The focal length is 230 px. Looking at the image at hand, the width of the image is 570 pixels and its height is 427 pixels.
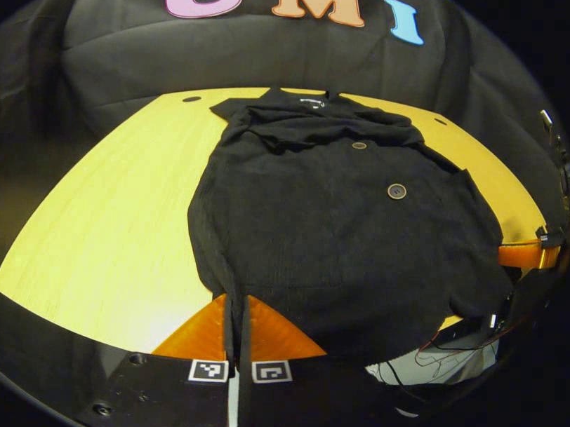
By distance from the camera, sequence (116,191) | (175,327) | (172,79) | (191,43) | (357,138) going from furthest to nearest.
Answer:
(172,79)
(191,43)
(357,138)
(116,191)
(175,327)

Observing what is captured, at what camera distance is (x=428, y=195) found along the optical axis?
236 millimetres

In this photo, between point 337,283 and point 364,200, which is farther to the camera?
point 364,200

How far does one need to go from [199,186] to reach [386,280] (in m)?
0.198

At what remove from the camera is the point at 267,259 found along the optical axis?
165 millimetres

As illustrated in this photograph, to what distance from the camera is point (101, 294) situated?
0.391 ft

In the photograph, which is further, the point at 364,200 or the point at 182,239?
the point at 364,200

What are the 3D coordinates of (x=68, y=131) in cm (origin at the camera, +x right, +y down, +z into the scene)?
(-76.3, -34.7, 45.7)

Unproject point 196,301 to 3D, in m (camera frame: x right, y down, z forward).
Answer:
(-0.059, 0.072, 0.136)

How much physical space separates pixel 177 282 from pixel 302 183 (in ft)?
0.537

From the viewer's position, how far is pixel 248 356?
0.072 meters

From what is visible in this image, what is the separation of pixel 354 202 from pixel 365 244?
2.15 inches

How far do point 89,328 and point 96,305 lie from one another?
0.080 ft

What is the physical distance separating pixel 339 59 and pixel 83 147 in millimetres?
1046

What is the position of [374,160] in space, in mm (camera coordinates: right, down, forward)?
(127, -81, 284)

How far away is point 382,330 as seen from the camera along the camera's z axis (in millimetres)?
124

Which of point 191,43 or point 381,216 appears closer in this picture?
point 381,216

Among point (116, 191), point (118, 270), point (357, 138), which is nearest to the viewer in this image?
point (118, 270)

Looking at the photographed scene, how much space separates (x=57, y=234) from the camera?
0.143 meters

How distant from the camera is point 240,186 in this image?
0.727 feet

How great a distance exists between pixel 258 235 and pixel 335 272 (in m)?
0.070

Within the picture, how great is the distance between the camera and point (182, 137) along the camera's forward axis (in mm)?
319

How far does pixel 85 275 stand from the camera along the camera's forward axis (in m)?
0.125
